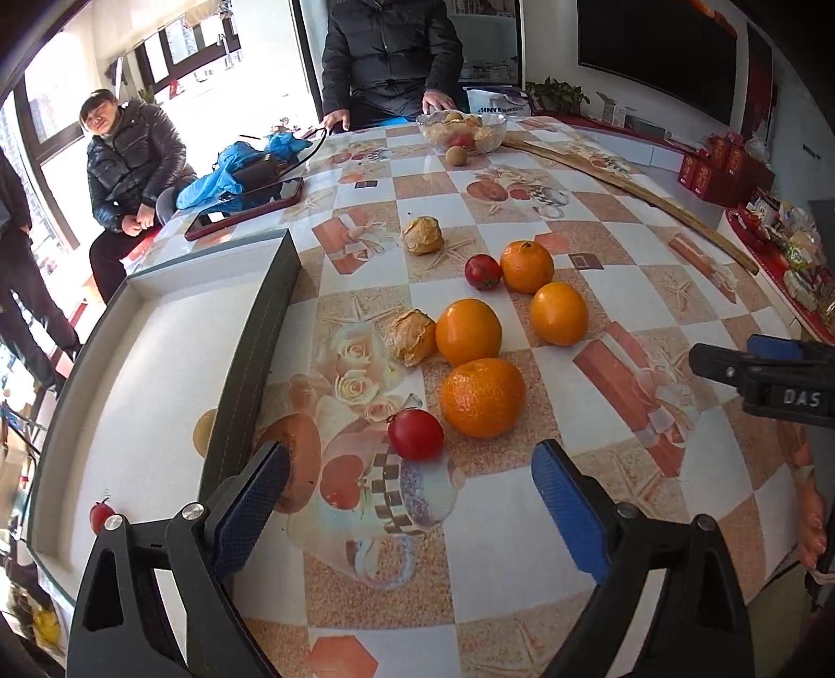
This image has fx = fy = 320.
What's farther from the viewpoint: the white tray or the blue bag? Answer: blue bag
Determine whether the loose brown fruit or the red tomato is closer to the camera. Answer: red tomato
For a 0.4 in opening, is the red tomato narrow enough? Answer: No.
